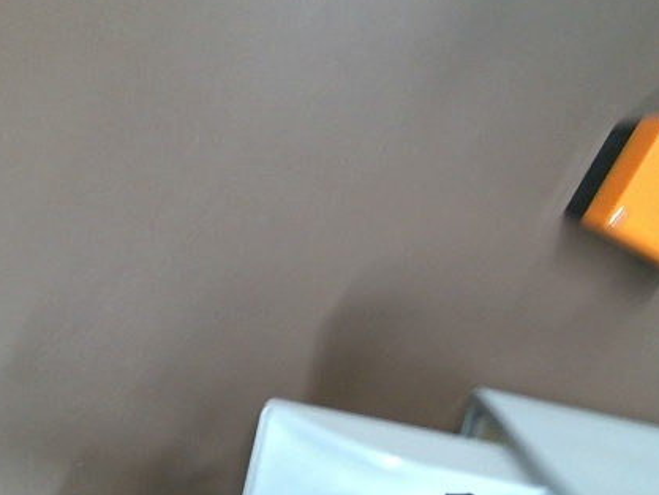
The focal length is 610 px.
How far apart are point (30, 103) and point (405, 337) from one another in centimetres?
30.3

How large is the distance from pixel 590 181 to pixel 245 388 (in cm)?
28.2

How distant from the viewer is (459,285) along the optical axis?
0.436m

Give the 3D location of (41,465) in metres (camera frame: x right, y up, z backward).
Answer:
(-0.216, -0.164, -0.440)

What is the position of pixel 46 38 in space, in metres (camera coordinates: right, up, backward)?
(-0.186, 0.137, -0.400)

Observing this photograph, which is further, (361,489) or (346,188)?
(346,188)

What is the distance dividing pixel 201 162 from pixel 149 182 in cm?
3.9

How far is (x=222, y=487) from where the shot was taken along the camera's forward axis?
44.9 cm

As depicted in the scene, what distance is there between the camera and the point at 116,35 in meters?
0.402

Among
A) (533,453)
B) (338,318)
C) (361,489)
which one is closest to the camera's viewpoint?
(533,453)

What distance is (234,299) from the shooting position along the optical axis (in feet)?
1.410

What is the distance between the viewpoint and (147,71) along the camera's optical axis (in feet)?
1.332

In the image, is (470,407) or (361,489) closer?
(361,489)

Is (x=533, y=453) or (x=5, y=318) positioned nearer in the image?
(x=533, y=453)

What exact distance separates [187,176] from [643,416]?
37.7 centimetres

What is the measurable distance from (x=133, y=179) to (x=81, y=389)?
15.8 centimetres

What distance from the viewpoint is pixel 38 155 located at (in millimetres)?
410

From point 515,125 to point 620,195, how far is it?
0.086 meters

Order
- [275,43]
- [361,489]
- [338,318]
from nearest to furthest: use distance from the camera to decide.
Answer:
1. [361,489]
2. [275,43]
3. [338,318]

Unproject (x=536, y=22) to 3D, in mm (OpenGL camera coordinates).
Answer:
(135, 147, -414)

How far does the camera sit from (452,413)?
1.474 ft

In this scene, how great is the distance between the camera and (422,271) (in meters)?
0.433

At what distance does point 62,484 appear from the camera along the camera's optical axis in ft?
1.451
